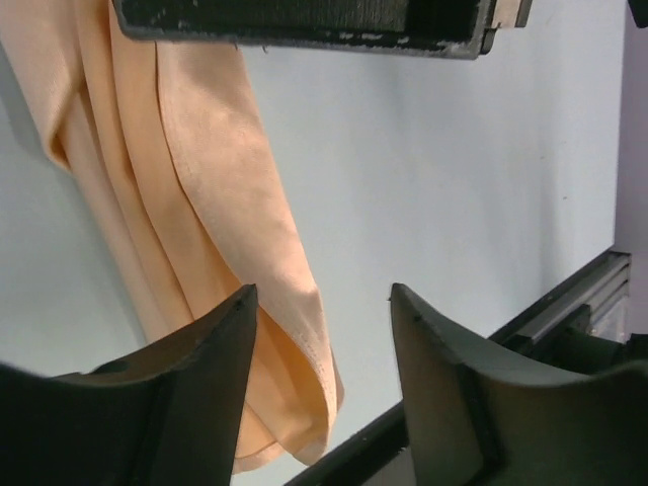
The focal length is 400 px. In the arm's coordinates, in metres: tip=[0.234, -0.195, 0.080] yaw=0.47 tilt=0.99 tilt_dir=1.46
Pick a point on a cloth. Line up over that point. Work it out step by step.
Cloth: pixel (152, 122)
Spot straight below the gripper: (257, 275)
Offset right in the image ≈ -0.044 m
Offset up in the image ≈ 0.066 m
Image right, in the arm's axes = (cos(yaw), sin(yaw)) = (cos(0.47), sin(0.47)) = (0.892, 0.453)
Image up, in the arm's axes = (-sin(yaw), cos(yaw)) = (-0.453, 0.892)
Move = offset right · image right + offset up · image up = -0.044 · (0.892, 0.453) + 0.066 · (-0.453, 0.892) = (-0.069, 0.039) m
New position = tip + move = (0.234, -0.195) + (-0.069, 0.039) = (0.165, -0.156) m
Distance to move = √((-0.069)² + 0.039²) = 0.079 m
Already lined up (within 0.02 m)? 0.079 ≥ 0.02, so no
